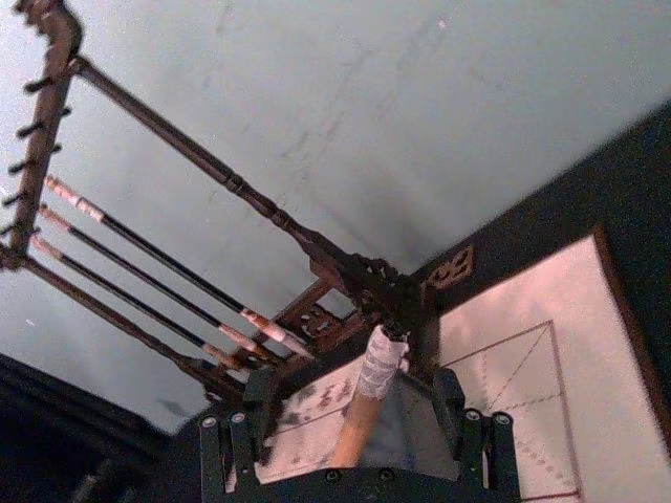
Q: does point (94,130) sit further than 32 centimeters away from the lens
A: Yep.
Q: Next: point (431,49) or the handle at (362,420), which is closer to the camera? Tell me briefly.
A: The handle at (362,420).
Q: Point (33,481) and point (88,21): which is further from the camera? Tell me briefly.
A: That's point (33,481).
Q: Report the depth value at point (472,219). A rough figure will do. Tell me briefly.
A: 39 centimeters or so.
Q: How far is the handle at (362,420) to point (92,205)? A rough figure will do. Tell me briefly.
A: roughly 27 centimeters
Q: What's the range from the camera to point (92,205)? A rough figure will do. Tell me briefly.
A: 32 centimeters, roughly.
